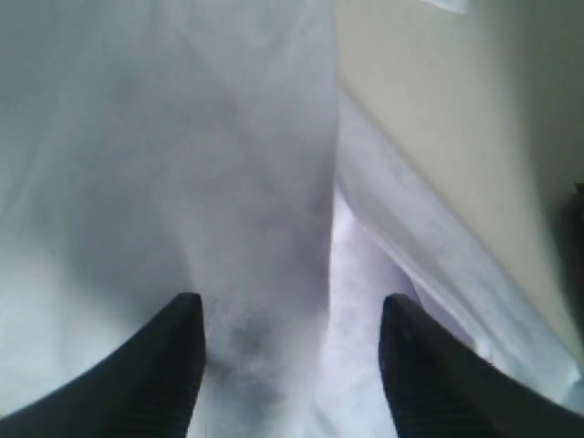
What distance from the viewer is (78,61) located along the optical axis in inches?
6.49

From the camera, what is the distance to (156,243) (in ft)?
0.514

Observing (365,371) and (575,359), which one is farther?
(575,359)

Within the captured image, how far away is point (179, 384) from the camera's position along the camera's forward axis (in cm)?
9.6

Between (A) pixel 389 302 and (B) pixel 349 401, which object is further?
(B) pixel 349 401

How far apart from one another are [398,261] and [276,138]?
0.069 metres

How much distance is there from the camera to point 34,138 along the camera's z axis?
156 mm

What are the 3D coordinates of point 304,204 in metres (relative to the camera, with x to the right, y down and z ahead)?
(0.005, 0.001, 0.173)

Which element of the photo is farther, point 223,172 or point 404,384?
point 223,172

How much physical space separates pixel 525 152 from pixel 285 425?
0.529 feet

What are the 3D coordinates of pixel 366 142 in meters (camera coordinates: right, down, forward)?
(0.032, -0.025, 0.188)

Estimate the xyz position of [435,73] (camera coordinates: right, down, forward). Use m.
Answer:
(0.065, -0.058, 0.203)

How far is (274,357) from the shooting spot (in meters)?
0.157

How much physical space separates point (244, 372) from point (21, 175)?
100mm

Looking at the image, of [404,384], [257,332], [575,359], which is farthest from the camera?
[575,359]

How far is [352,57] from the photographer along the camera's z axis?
19.3 cm

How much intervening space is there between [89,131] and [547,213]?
196mm

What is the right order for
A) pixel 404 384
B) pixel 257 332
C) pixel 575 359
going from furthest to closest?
pixel 575 359, pixel 257 332, pixel 404 384

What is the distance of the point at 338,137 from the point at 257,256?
6.0 cm

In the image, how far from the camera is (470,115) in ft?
0.681

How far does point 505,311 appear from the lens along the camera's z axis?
0.189 metres

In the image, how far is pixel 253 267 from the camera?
0.533 ft

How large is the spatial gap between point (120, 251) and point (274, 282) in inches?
2.13
